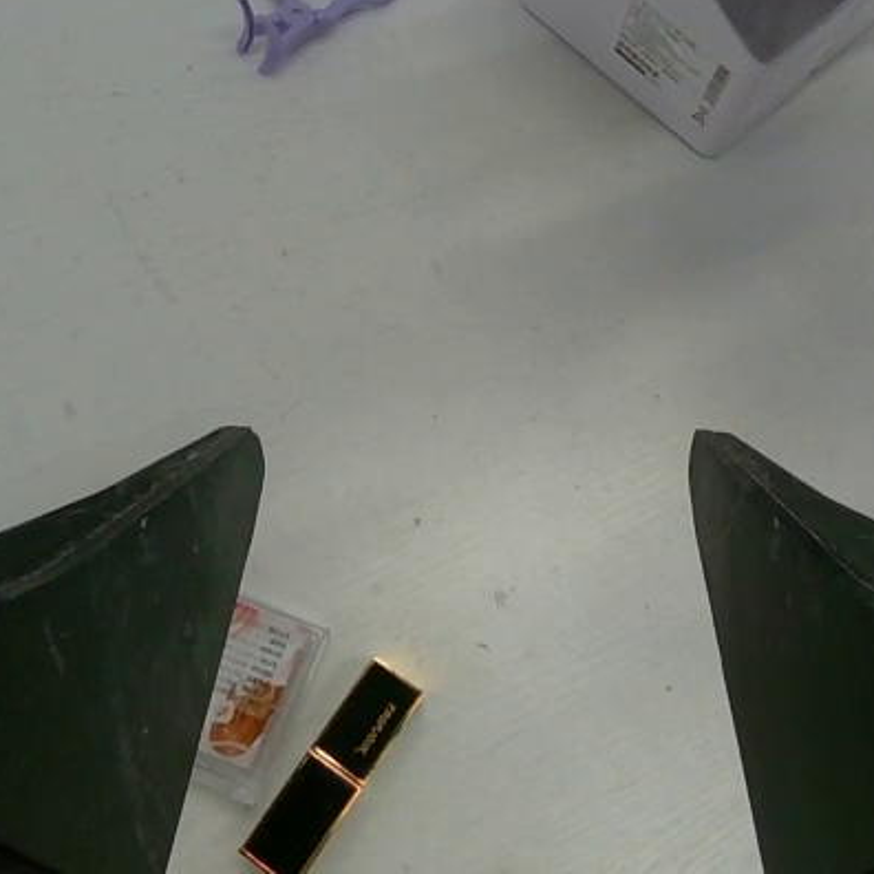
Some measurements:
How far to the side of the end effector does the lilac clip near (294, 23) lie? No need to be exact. Close to 10 cm left.
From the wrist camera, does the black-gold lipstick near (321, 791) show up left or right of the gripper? left
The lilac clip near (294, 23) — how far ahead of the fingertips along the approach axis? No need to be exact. Approximately 32 cm.
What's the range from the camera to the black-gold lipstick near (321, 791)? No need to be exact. 29 cm or so.
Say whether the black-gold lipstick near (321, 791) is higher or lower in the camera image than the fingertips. The black-gold lipstick near (321, 791) is lower in the camera image.
